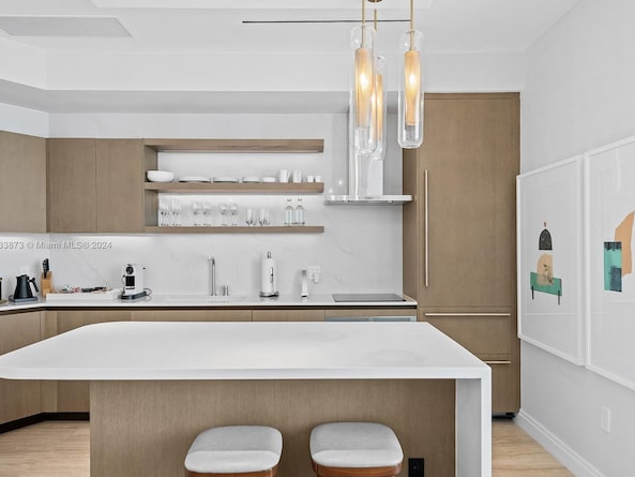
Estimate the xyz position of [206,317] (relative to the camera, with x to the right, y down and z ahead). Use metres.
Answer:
(-0.82, 0.58, 3.83)

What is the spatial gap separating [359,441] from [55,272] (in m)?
3.57

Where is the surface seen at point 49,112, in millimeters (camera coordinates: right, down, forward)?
(-2232, -1053, 4364)

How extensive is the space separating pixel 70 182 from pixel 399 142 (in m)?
3.29

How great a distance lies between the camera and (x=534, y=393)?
3.59 meters

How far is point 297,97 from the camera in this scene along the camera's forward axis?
13.0 feet

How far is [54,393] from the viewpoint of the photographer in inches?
154

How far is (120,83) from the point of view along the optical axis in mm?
3780

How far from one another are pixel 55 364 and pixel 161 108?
2.90m

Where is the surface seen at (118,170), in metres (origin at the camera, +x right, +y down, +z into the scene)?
(-1.60, -0.54, 4.19)

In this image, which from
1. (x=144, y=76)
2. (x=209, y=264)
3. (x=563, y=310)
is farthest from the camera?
(x=209, y=264)

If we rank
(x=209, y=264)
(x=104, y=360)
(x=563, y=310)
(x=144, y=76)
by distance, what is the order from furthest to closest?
(x=209, y=264), (x=144, y=76), (x=563, y=310), (x=104, y=360)

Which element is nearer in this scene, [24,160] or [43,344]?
[43,344]

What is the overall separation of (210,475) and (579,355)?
6.96 feet

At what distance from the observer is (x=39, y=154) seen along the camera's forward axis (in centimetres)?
416

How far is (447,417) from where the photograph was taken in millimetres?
2248

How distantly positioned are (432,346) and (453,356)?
17 centimetres

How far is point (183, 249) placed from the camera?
4482 mm

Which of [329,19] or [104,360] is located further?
[329,19]

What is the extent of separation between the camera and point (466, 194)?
3871mm

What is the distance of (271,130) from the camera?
14.6 ft

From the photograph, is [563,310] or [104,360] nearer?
[104,360]

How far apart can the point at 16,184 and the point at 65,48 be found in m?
1.12
